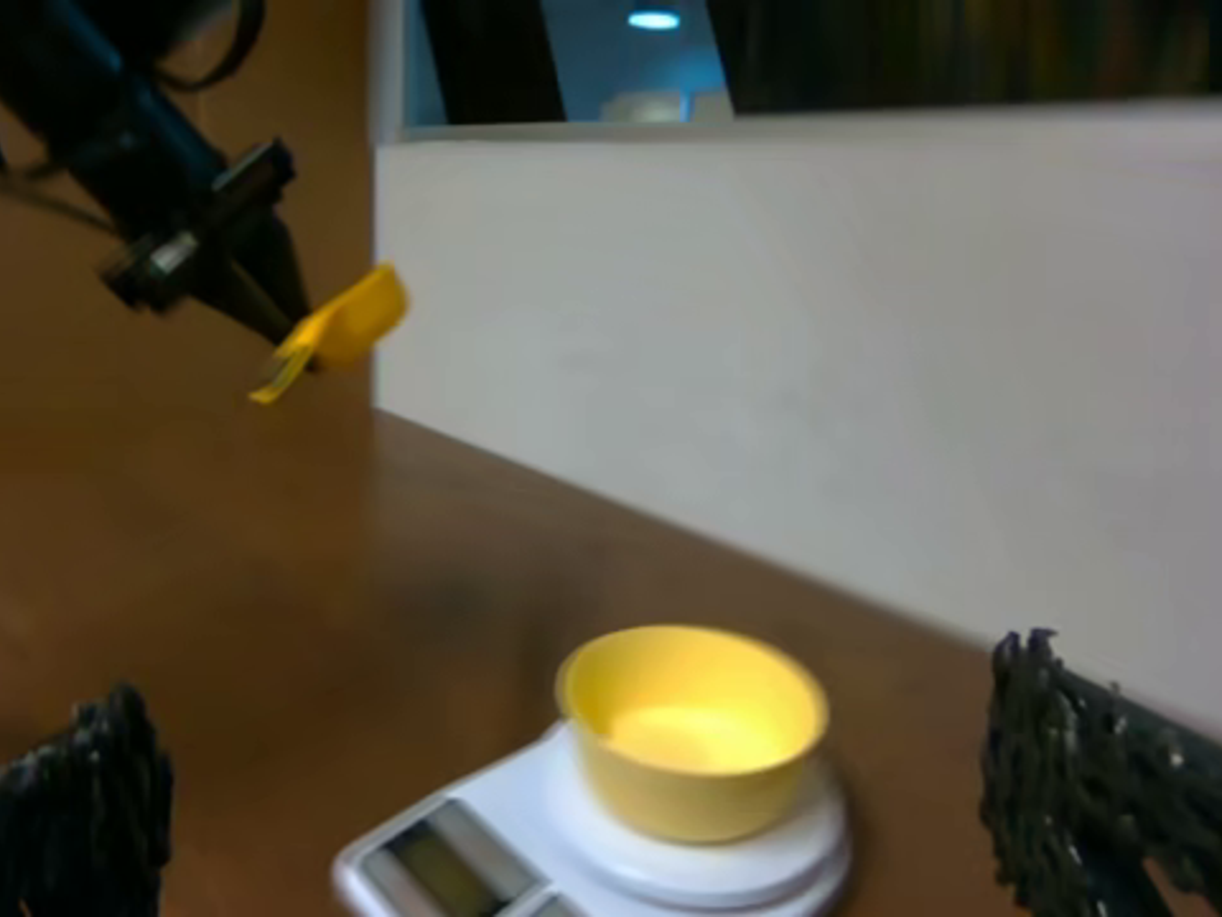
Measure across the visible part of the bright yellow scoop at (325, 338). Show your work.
Real span: about 3.0 cm
Endpoints: (309, 316), (345, 365)
Apparent span = sqrt((345 - 309)^2 + (365 - 316)^2) = 61 px
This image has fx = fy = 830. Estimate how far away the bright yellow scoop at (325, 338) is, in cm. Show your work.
Depth = focal length * real span / apparent span = 830 * 3.0 / 61 = 40.8 cm
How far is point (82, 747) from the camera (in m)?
0.081
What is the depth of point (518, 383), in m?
0.946
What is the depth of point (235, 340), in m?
1.014
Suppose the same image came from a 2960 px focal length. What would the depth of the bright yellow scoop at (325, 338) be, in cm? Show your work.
Depth = focal length * real span / apparent span = 2960 * 3.0 / 61 = 145.6 cm
